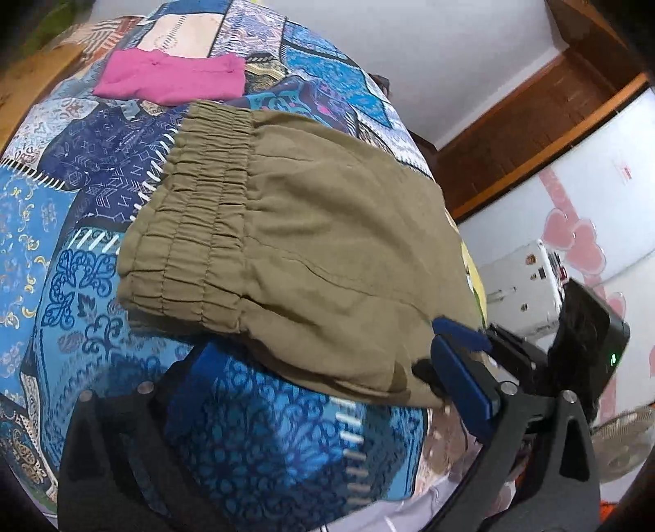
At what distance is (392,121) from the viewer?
0.50m

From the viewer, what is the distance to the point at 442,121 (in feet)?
6.33

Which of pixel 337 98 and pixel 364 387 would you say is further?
pixel 337 98

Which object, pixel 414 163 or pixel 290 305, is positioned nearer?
pixel 290 305

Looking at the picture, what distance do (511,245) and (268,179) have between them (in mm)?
1473

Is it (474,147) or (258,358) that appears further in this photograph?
(474,147)

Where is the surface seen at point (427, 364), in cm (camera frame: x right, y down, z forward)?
(6.4, 6.5, 14.4)

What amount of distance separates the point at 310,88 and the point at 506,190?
136.3 centimetres

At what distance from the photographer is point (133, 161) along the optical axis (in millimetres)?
136

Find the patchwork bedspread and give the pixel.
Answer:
(61,205)

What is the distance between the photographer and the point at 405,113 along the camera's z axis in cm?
180.8

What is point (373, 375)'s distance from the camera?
0.383 ft

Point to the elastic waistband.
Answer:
(192, 213)

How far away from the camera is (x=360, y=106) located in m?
0.45

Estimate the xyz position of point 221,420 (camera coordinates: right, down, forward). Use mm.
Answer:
(-45, 66, 84)

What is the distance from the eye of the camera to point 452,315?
21.6 cm

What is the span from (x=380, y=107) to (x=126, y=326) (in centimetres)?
61.1

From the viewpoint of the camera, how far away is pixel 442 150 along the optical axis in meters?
2.16

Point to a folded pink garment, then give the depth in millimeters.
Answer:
(172, 80), 263 millimeters

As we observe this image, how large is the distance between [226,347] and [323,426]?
5.8 centimetres
